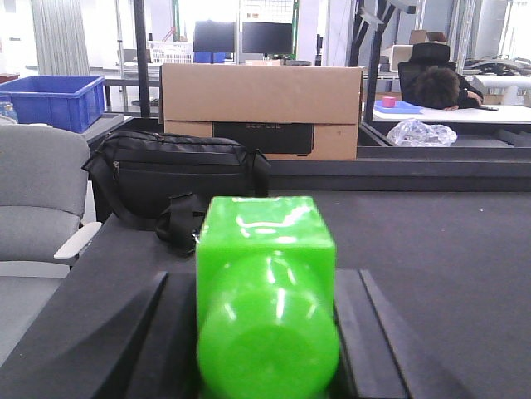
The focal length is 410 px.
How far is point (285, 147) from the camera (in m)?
0.959
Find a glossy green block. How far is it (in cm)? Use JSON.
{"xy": [267, 324], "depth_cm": 7.6}
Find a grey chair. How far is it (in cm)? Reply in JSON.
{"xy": [37, 191], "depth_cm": 118.9}
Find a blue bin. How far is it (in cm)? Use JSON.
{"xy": [51, 98], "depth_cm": 142.5}
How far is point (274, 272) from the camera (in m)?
0.084
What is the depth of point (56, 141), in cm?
117.3
